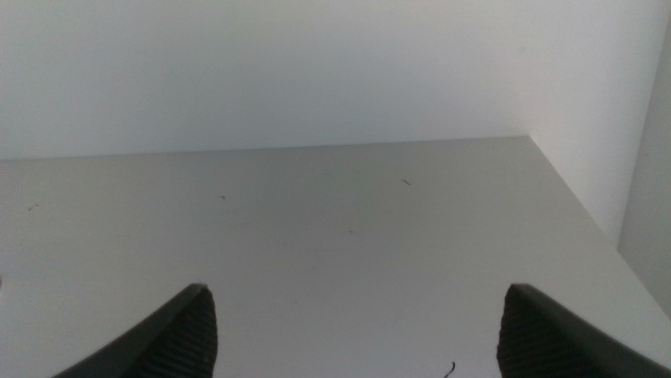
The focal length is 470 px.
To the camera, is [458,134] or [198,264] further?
[458,134]

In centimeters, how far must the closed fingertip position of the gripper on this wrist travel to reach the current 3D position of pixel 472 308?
25.1

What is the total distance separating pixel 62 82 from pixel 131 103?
9.3 centimetres

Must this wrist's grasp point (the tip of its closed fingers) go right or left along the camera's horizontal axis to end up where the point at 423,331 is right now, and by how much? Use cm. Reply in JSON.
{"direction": "right", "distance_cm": 5.8}

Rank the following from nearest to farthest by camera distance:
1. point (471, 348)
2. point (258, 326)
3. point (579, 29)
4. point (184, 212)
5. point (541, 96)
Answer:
point (471, 348)
point (258, 326)
point (184, 212)
point (579, 29)
point (541, 96)

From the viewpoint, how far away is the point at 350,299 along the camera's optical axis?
365 millimetres

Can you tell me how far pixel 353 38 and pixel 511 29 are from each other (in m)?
0.183

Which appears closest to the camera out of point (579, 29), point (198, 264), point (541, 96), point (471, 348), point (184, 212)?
point (471, 348)

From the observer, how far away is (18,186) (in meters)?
0.619

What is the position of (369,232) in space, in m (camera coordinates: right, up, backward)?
(0.039, -0.039, -0.447)

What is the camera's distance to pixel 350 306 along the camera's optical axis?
35.9 cm

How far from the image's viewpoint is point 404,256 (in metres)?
0.408

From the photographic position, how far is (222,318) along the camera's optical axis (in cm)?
36.0

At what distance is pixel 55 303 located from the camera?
39.4 cm

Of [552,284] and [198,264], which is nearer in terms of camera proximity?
[552,284]

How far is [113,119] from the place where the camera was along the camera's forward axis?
65.0cm

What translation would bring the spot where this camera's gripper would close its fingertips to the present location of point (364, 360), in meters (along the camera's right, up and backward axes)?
(0.016, -0.078, -0.191)

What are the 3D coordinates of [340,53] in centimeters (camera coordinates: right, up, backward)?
(1.4, 16.9, -58.1)

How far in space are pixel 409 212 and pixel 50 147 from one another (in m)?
0.528

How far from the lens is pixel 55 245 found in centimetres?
47.9

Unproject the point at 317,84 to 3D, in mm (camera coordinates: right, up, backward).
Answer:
(-14, 136, -602)

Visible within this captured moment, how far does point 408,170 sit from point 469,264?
18.9 cm

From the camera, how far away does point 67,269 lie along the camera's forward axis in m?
0.437

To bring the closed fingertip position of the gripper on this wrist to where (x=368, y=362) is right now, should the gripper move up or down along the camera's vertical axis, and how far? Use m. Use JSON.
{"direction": "down", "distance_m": 0.079}

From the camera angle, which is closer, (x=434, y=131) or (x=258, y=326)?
(x=258, y=326)

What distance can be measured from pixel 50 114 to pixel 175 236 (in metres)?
0.331

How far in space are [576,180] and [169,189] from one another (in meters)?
0.524
